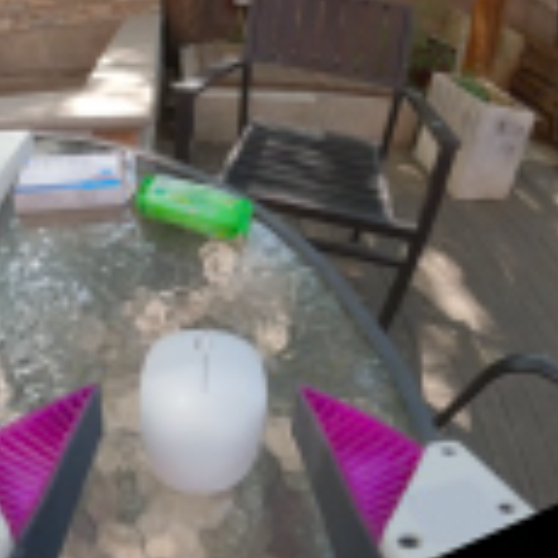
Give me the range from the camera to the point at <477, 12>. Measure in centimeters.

189.0 centimeters

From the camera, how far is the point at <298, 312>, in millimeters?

288 millimeters

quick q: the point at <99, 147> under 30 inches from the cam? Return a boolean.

true

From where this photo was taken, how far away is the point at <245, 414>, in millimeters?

193 millimeters

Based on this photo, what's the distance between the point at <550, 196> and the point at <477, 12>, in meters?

1.208 meters

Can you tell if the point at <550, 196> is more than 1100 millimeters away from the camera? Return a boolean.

true

